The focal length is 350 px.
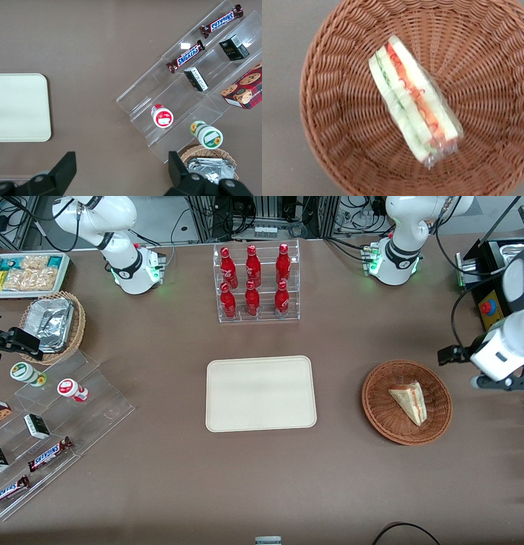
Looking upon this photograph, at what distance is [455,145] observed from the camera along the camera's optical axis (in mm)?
329

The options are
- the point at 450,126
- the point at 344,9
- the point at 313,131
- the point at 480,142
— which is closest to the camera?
the point at 450,126

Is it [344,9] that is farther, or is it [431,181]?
[431,181]

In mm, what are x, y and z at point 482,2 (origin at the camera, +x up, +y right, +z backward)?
(100, 95, -376)

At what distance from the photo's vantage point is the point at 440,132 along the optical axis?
32.7 cm

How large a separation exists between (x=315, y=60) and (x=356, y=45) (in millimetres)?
61

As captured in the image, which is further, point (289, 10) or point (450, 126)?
point (289, 10)

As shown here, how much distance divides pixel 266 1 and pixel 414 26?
18.0 centimetres

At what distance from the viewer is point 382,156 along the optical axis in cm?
45.3

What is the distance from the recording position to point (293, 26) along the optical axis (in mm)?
446

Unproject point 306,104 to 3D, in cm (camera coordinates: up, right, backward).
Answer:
(-0.9, -9.9, -40.6)

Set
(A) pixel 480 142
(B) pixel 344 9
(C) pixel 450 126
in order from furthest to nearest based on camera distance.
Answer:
1. (A) pixel 480 142
2. (B) pixel 344 9
3. (C) pixel 450 126

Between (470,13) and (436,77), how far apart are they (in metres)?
0.083

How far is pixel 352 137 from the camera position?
0.454 meters

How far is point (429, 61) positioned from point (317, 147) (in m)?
0.168

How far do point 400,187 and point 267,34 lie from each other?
0.832ft

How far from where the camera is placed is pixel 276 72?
458 millimetres

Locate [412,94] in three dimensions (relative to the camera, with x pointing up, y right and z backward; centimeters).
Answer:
(0.2, 2.0, -35.6)

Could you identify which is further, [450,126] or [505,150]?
[505,150]

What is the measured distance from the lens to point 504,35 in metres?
0.399

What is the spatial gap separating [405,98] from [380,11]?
0.362ft

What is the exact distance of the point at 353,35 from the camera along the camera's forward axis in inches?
16.36

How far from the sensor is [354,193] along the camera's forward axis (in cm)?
42.2
